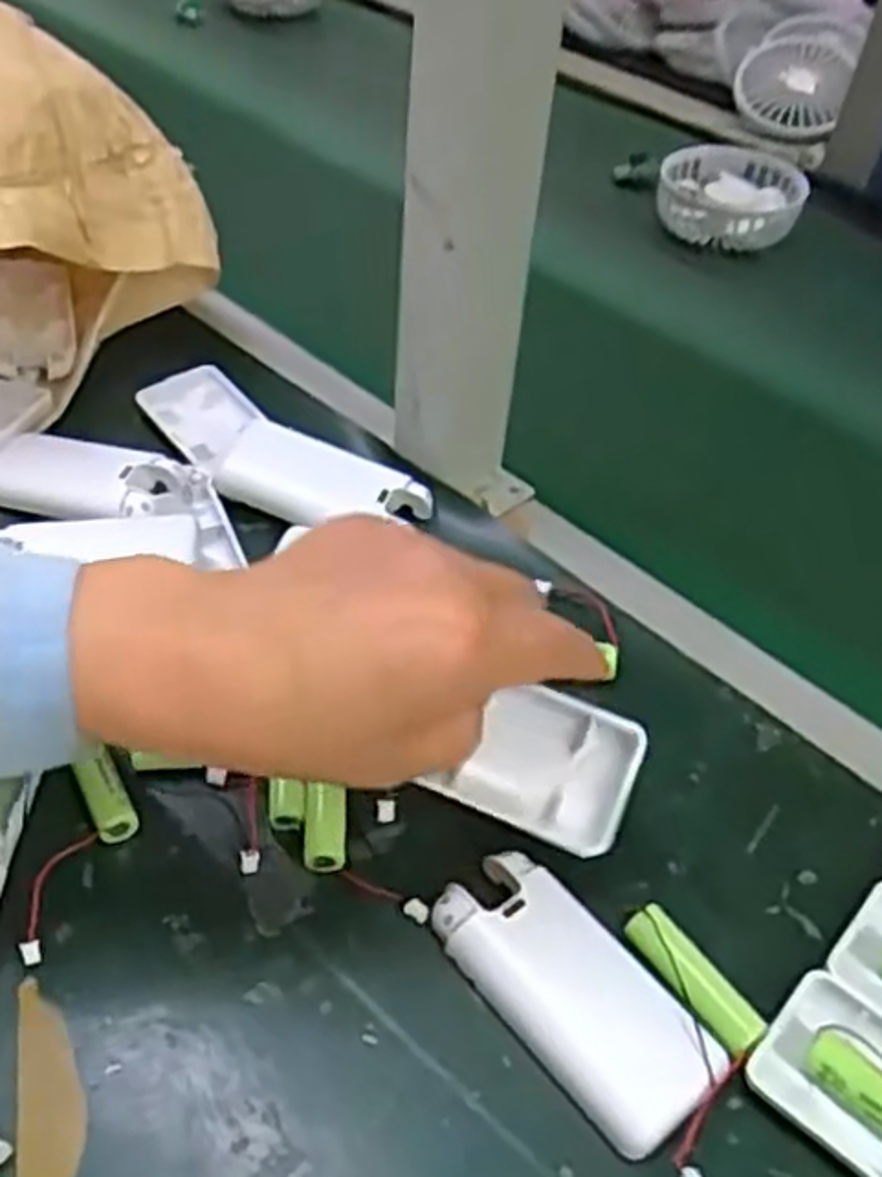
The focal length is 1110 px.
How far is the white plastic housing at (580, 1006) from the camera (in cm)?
34.7
